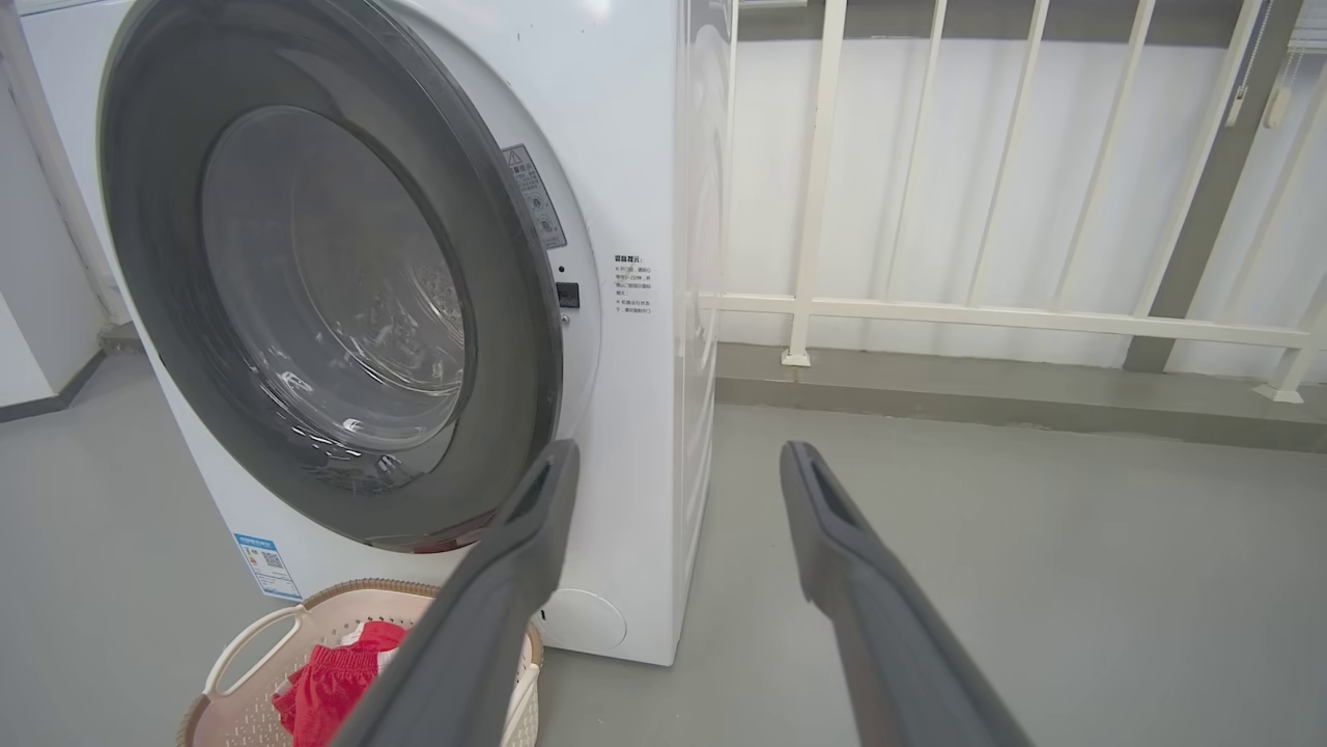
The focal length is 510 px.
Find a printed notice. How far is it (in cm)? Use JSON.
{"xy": [633, 286], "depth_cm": 40.4}
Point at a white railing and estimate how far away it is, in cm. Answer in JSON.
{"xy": [919, 312], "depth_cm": 124.6}
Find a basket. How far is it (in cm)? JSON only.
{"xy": [232, 719], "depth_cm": 45.6}
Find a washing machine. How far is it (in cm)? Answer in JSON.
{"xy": [490, 263], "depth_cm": 37.1}
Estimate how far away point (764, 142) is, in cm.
119.1
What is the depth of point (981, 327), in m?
1.316
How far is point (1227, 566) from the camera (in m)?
0.746
